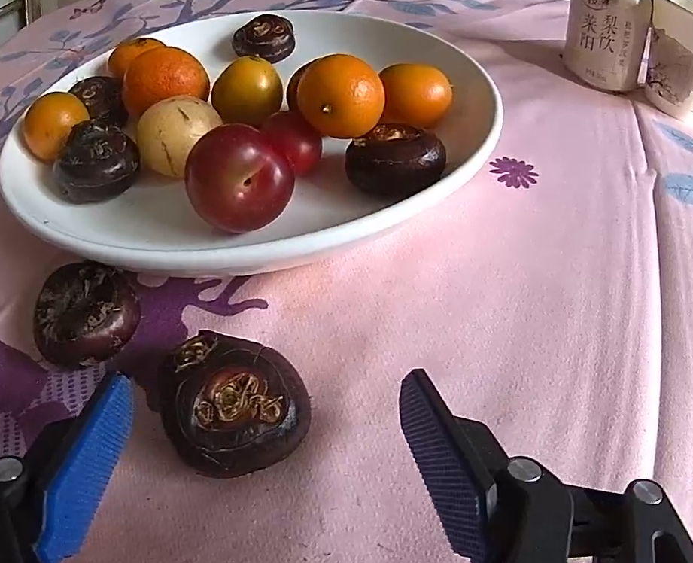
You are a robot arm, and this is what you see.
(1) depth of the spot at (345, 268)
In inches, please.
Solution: ~7 inches.
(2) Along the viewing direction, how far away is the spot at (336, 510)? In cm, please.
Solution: ~12 centimeters.
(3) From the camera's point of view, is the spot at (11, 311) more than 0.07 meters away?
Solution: Yep.
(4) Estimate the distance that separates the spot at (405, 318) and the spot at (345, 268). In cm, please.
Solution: ~3 centimeters.
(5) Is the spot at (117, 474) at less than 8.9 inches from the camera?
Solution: Yep.
